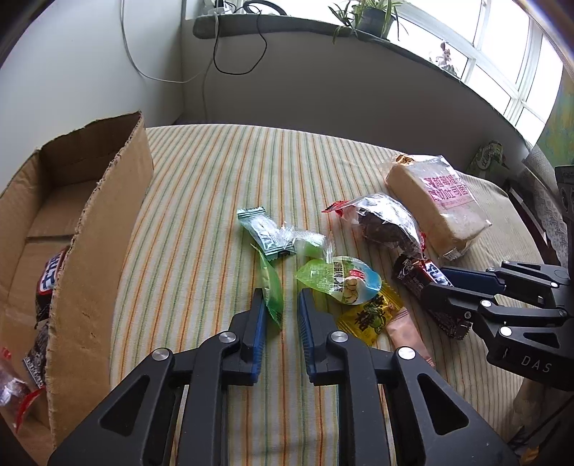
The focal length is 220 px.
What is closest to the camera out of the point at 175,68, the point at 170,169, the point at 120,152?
the point at 120,152

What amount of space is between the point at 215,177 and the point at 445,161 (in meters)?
0.249

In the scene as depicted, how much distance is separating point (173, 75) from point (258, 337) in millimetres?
634

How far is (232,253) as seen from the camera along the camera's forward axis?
139 mm

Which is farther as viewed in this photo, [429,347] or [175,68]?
[175,68]

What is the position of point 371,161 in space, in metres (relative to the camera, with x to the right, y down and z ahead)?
(0.106, -0.092, 0.237)

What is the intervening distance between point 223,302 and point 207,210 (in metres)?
0.074

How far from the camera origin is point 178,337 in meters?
0.100

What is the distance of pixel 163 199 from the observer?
16.1 centimetres

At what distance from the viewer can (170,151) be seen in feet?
0.662

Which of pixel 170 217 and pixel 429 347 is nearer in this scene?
pixel 429 347

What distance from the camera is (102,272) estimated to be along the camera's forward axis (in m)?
0.088

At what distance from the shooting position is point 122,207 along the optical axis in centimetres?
11.3

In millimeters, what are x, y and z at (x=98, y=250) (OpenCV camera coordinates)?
(-93, 6, 83)

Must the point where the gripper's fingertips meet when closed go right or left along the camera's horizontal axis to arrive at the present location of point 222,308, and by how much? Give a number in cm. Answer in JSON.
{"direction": "left", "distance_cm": 3.3}

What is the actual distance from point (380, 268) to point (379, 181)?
109mm

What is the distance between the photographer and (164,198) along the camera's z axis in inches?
6.34

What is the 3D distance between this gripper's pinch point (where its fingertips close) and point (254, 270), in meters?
0.023

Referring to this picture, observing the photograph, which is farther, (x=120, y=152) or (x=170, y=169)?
(x=170, y=169)

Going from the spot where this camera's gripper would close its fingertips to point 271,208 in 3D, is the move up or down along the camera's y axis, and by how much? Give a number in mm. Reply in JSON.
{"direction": "up", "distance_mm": 58}

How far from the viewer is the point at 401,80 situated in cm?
44.7

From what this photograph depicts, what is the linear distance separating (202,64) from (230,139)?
445 mm

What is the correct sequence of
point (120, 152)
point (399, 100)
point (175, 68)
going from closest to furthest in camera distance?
point (120, 152)
point (175, 68)
point (399, 100)

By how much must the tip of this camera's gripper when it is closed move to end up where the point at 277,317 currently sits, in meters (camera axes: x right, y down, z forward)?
(-0.002, 0.007, -0.019)

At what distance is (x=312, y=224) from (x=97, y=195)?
14.2 centimetres

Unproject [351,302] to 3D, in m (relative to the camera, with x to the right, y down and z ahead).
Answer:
(0.037, 0.034, 0.111)

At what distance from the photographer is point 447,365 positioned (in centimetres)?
10.1
